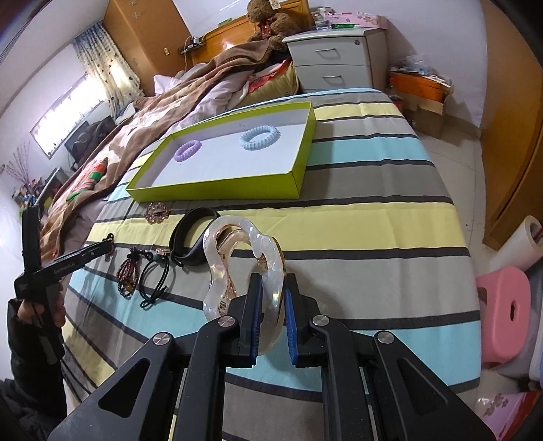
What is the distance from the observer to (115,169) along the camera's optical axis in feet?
2.080

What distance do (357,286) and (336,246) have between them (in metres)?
0.037

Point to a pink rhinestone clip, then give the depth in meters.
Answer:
(157,212), 0.254 meters

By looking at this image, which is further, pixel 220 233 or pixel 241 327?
pixel 220 233

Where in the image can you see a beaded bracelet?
(128, 273)

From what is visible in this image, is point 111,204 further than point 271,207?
Yes

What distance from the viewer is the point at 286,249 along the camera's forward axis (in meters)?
0.168

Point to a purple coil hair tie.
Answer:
(187, 149)

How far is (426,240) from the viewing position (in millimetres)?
131

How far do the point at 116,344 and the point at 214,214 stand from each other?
0.189 metres

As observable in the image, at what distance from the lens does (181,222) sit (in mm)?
209

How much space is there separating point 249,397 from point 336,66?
41.65 inches

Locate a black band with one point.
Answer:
[193, 242]

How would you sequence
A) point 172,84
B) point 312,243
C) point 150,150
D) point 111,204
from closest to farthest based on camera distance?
point 312,243, point 111,204, point 150,150, point 172,84

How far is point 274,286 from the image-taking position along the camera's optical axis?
11.3 centimetres

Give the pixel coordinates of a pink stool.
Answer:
(505, 305)

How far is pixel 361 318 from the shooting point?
119mm

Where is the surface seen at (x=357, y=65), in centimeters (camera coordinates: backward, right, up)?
(-65.9, 36.1, 65.6)

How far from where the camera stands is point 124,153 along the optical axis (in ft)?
2.179

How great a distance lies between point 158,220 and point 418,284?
28.7 cm

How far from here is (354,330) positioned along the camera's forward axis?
4.56 inches

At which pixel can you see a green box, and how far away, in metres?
[217,188], 0.212 metres

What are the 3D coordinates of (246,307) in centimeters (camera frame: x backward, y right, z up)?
(-8.2, -1.0, -3.6)
